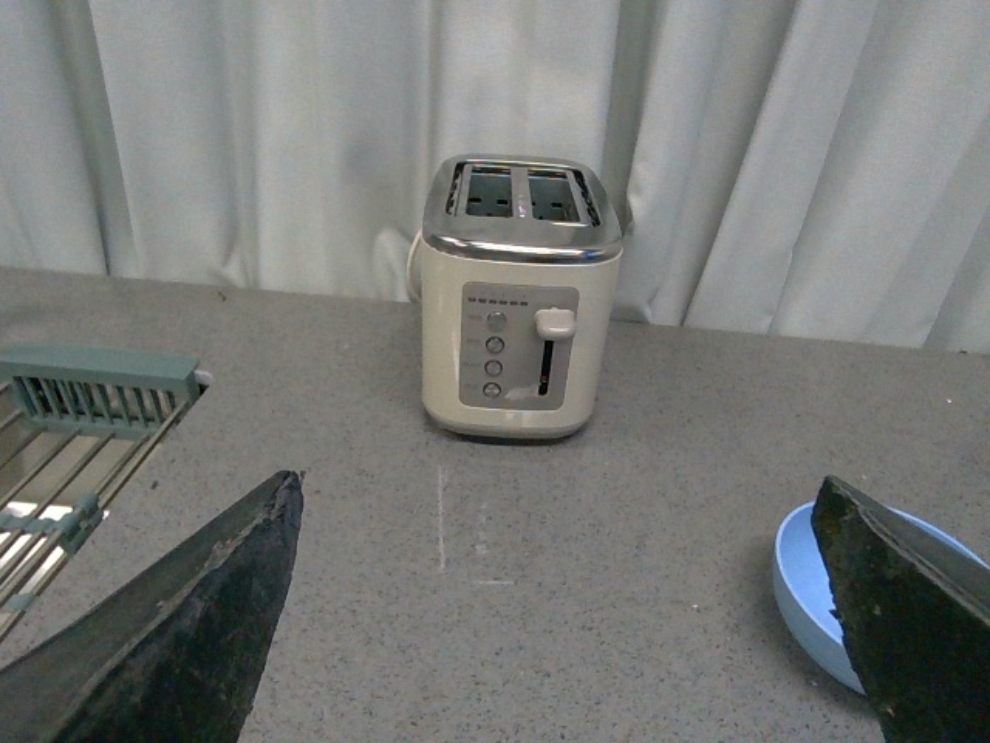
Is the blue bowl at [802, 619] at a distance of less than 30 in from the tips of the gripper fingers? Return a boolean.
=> True
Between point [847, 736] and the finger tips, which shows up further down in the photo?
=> Point [847, 736]
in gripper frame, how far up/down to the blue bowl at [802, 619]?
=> 8.8 in down
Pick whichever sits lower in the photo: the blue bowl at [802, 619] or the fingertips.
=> The blue bowl at [802, 619]
